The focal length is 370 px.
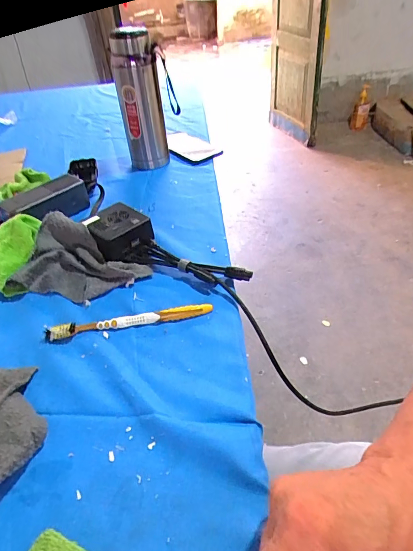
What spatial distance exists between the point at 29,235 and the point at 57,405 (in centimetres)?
24.6

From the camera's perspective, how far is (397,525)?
20.9cm

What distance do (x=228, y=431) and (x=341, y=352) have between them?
0.89 meters

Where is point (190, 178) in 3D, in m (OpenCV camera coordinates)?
(-0.031, -0.186, 0.717)

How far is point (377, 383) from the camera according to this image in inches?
41.46

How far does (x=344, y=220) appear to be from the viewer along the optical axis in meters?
1.60

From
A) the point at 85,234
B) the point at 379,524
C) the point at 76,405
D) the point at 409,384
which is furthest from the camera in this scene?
the point at 409,384

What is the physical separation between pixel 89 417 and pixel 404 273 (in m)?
1.27

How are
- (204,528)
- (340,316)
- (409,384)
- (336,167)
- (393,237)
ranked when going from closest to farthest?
(204,528) → (409,384) → (340,316) → (393,237) → (336,167)

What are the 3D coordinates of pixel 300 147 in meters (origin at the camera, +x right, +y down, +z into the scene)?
(0.516, -0.705, 2.069)

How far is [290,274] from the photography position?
4.642 feet

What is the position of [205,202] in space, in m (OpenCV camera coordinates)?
(-0.002, -0.123, 0.631)

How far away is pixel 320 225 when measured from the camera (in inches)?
62.93

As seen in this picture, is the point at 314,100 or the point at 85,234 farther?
the point at 314,100

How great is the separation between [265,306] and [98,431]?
1003 millimetres

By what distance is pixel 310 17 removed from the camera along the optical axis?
161.5 centimetres

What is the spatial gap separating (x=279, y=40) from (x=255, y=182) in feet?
2.57

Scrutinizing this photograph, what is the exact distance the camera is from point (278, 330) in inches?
47.76

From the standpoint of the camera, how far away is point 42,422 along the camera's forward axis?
33.4 centimetres

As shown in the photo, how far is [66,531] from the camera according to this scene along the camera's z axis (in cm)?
27.7

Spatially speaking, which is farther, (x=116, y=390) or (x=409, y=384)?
(x=409, y=384)

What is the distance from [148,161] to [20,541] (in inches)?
24.59

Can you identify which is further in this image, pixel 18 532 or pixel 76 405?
pixel 76 405
